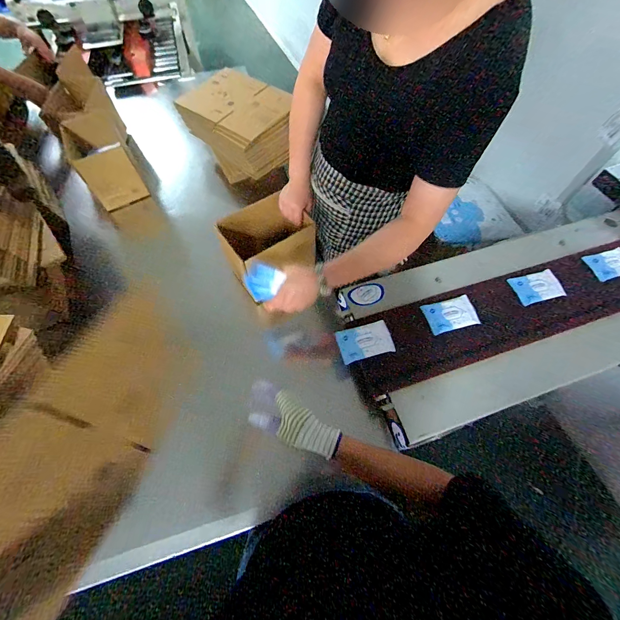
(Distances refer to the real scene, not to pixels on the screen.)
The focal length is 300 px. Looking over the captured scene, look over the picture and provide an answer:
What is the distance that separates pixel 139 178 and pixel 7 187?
0.407 m

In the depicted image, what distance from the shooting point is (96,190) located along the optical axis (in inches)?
46.32

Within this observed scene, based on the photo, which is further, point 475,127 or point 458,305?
point 458,305

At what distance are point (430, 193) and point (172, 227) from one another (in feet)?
3.536

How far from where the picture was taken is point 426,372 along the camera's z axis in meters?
0.818

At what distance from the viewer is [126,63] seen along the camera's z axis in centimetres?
202.5

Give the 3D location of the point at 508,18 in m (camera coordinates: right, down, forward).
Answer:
(0.327, -0.481, 0.493)

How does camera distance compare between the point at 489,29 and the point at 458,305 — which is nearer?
the point at 489,29

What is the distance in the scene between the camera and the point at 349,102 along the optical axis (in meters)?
0.712

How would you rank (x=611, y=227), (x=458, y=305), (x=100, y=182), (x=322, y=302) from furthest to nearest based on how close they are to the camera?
(x=611, y=227), (x=100, y=182), (x=322, y=302), (x=458, y=305)

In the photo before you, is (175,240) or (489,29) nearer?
(489,29)

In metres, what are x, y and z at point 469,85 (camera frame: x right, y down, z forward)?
(0.304, -0.429, 0.570)

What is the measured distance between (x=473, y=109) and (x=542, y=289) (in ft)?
2.523

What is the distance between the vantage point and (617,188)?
1.413 metres

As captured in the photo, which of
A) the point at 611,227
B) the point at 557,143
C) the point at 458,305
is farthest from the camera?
the point at 557,143

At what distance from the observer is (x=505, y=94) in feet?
1.743

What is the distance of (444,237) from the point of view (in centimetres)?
169.0

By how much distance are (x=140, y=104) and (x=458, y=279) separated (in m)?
2.168

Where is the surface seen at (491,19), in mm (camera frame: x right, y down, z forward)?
(309, -494, 508)

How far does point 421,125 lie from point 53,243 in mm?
1092

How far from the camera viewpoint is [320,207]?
2.891 feet

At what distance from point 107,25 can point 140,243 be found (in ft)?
5.663

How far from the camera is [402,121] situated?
26.58 inches
